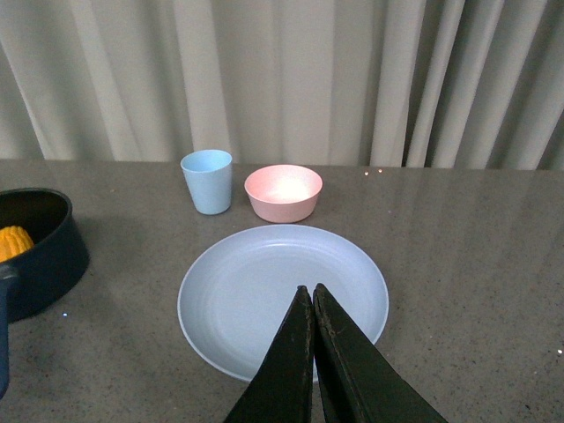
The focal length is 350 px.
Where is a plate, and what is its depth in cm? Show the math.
Pixel: (238, 290)
Endpoints: (180, 325), (376, 266)
Apparent size = √((376 - 180)² + (325 - 266)²) = 205 px
True size ≈ 22.4 cm
Depth = focal length × true size / apparent size = 350 × 22.4 / 205 = 38.2 cm
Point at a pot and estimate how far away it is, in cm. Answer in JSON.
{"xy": [40, 275], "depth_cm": 38.5}
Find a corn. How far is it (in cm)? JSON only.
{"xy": [16, 241], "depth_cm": 43.4}
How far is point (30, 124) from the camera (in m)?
0.73
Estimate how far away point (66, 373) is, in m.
0.34
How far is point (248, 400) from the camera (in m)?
0.06
